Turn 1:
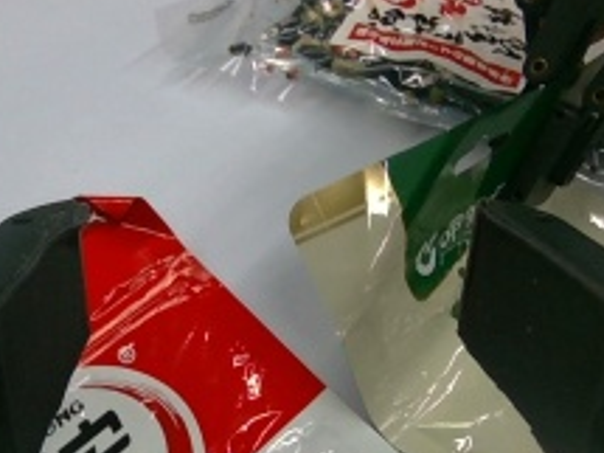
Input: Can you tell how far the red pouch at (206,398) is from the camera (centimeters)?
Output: approx. 18 centimeters
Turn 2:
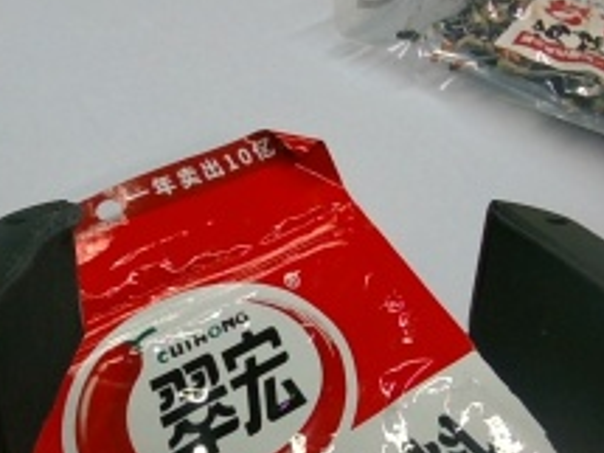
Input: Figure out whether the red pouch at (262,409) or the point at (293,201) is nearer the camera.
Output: the red pouch at (262,409)
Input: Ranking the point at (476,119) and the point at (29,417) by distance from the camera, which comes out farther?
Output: the point at (476,119)
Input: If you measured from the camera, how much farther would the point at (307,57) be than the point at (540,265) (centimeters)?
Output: approx. 20 centimeters
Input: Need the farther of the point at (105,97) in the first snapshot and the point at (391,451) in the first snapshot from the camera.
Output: the point at (105,97) in the first snapshot
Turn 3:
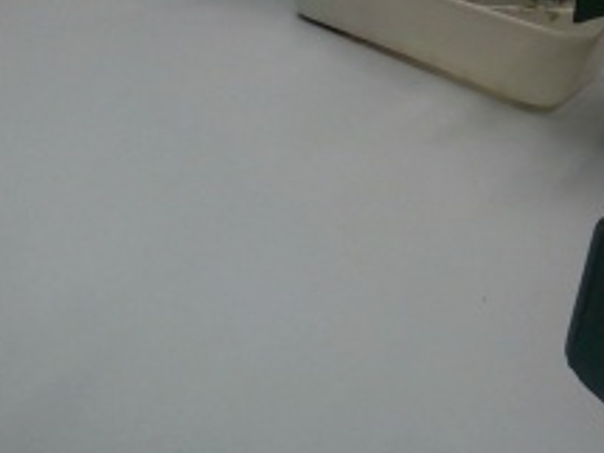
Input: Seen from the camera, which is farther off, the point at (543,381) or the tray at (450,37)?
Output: the tray at (450,37)
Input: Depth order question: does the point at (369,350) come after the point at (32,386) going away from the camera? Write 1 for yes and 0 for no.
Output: 1
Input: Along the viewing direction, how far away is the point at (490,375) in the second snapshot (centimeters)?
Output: approx. 19 centimeters
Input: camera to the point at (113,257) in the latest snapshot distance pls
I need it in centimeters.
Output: approx. 24 centimeters
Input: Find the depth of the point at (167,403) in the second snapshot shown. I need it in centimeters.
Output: approx. 16 centimeters
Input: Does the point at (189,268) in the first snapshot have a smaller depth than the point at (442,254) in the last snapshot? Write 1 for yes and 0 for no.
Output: 1
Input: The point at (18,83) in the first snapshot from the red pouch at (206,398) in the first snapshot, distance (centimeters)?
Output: approx. 18 centimeters
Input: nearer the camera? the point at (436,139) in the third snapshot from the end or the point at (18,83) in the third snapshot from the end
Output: the point at (436,139) in the third snapshot from the end
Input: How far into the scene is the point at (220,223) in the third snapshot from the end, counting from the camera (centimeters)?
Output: approx. 23 centimeters
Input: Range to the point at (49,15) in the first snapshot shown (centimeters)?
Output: approx. 31 centimeters
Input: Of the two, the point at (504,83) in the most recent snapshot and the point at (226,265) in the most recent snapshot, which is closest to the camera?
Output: the point at (226,265) in the most recent snapshot
